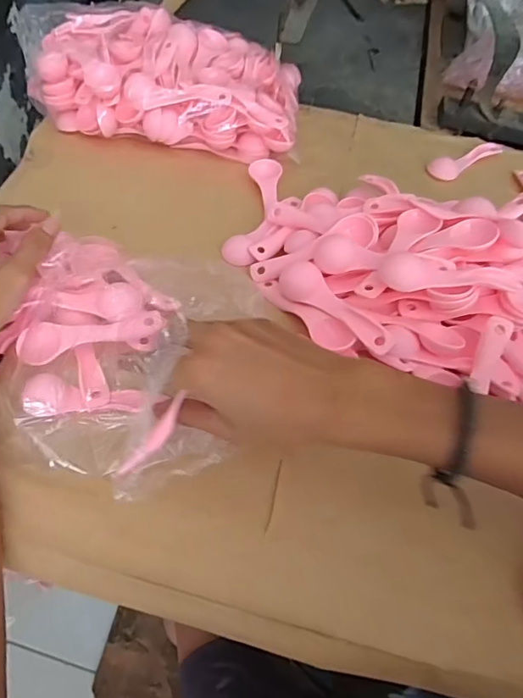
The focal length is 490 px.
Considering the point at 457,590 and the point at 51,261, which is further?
the point at 51,261

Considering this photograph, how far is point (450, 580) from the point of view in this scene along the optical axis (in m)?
0.317

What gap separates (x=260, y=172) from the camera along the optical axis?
1.743 ft

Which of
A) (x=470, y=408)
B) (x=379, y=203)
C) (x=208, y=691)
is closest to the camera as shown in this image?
(x=470, y=408)

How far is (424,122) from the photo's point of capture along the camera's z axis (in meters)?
0.673

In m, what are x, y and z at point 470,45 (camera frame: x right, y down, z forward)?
(0.304, -0.443, 0.739)

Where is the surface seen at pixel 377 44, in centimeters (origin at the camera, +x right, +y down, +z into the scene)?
(18.5, -48.9, 80.8)

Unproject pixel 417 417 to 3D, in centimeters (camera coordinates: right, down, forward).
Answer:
(8.5, 3.7, 26.8)

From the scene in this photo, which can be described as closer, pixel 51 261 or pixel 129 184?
pixel 51 261

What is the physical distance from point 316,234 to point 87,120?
1.033 feet

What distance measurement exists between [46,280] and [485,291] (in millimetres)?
357

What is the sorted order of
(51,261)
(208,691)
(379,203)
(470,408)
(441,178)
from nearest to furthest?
(470,408) → (51,261) → (379,203) → (208,691) → (441,178)

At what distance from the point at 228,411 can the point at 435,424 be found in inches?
4.54

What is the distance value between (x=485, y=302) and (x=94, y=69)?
0.461 meters

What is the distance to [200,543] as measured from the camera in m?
0.304

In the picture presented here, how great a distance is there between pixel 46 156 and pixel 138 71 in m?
0.140

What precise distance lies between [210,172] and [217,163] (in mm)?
13

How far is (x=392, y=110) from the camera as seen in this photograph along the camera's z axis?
673 millimetres

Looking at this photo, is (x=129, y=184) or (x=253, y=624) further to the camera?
(x=129, y=184)

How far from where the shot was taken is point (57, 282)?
1.298ft

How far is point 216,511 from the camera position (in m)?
0.313

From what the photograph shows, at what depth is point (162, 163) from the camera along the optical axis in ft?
1.902

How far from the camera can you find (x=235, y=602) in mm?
300
